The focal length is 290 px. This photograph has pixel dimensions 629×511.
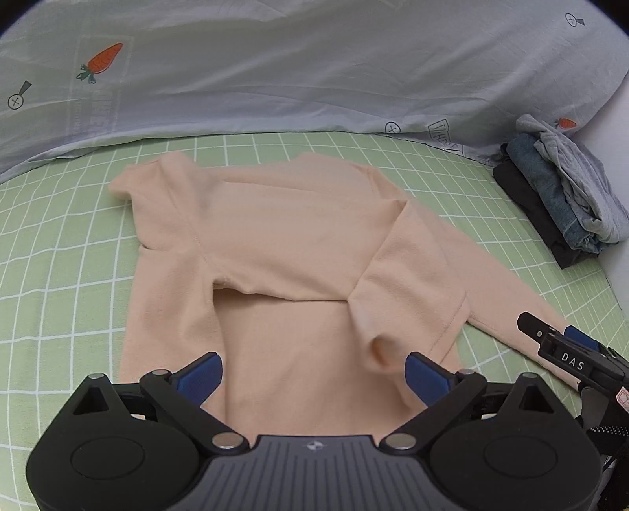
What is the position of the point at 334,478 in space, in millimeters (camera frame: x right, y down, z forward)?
(4, 38, 49)

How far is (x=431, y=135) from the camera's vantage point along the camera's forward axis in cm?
44.9

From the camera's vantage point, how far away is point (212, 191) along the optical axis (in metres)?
0.27

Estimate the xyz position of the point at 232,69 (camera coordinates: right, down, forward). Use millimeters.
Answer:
(-109, -291, 304)

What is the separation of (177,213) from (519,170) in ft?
1.82

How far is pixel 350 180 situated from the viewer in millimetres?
339

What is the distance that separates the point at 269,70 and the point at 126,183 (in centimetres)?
24.7

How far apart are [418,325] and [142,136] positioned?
1.292 ft

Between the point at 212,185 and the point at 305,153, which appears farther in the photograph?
the point at 305,153

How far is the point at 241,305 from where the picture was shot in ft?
0.71

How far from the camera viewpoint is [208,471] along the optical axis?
0.05m

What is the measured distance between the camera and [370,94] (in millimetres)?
383

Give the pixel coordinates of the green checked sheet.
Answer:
[59,244]

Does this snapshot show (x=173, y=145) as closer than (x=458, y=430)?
No

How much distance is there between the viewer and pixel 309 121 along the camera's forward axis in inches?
15.39

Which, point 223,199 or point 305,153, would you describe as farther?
point 305,153

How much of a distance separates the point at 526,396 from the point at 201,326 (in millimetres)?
181

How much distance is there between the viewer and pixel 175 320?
17.6 centimetres
